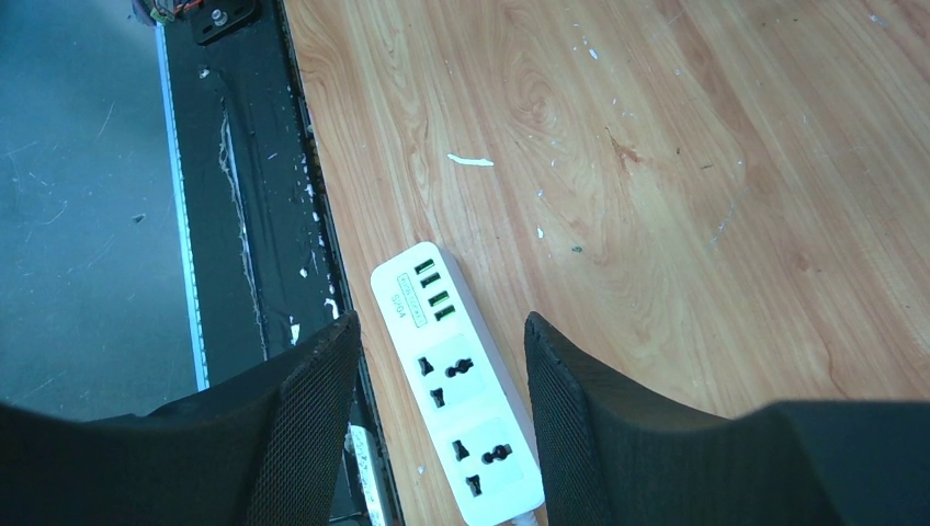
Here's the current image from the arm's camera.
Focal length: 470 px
tcp to the white power strip along the approach axis, how far
Give it in millimetres. No need to be exact. Say it as you would aloud.

twenty-two millimetres

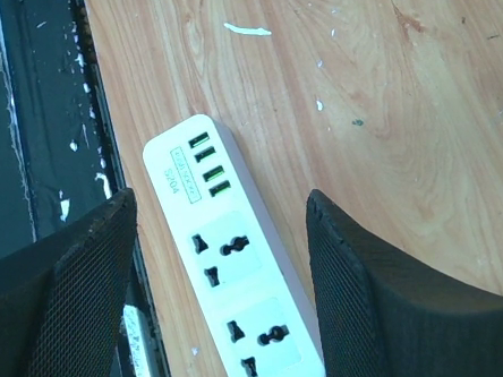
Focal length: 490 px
tcp to the white power strip along the approach axis, how far
Give it in millimetres. No need to be exact. Say it as you would aloud.

twenty-five millimetres

